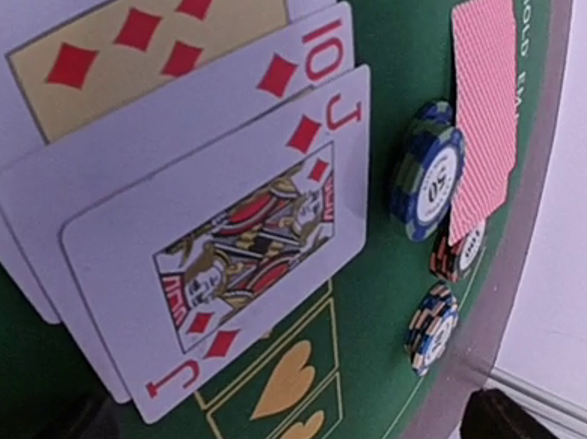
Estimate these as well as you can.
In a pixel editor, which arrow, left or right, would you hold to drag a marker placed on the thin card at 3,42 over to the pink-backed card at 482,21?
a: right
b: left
a
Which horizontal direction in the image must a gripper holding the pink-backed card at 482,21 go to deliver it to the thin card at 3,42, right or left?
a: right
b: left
b
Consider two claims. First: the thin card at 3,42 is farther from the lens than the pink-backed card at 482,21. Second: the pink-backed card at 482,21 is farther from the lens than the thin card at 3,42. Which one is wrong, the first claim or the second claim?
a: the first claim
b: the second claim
a
